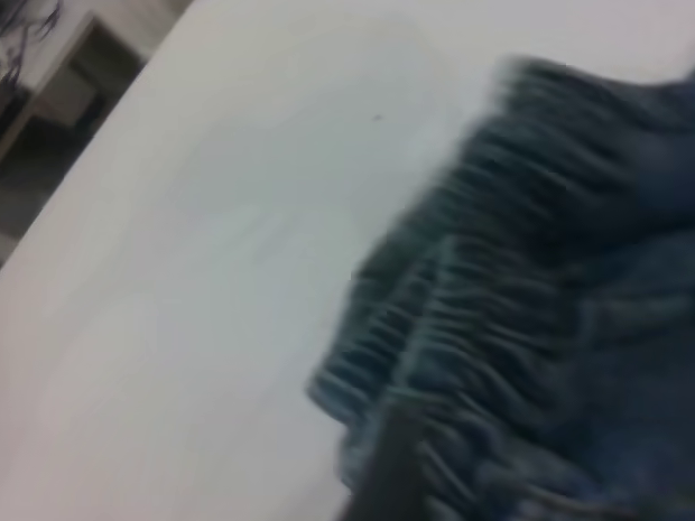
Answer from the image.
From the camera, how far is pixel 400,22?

Its depth is about 41 centimeters.

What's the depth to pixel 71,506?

Approximately 41 centimeters.

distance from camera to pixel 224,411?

I'd estimate 37 centimeters.

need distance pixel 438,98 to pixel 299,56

roughly 14 centimeters

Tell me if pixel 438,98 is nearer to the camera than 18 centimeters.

no

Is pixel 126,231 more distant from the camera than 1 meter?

no

